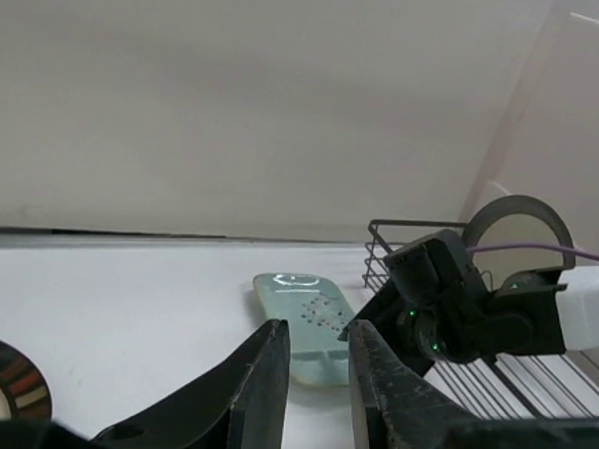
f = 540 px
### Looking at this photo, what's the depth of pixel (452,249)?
It's 0.476 meters away.

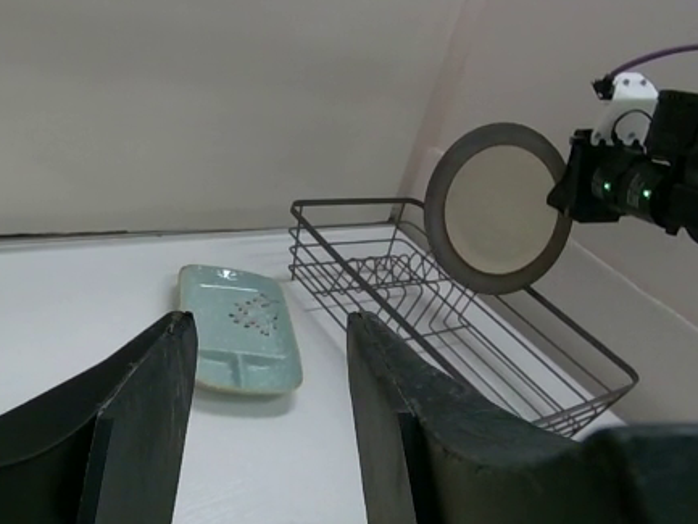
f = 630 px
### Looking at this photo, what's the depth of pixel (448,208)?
It's 0.839 meters away.

